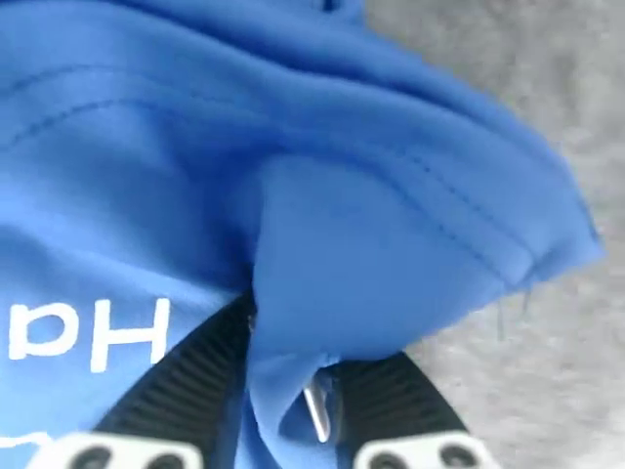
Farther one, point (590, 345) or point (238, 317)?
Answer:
Of point (590, 345) and point (238, 317), the camera is farther from point (590, 345).
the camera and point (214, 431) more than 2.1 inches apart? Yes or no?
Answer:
Yes
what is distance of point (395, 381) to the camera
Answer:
The distance between the lens and point (395, 381) is 3.8 inches.
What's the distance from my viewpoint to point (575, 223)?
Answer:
In this image, the depth of point (575, 223) is roughly 4.5 inches.
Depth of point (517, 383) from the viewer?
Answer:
The distance between the lens and point (517, 383) is 6.4 inches.
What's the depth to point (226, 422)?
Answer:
Point (226, 422) is at a depth of 3.4 inches.
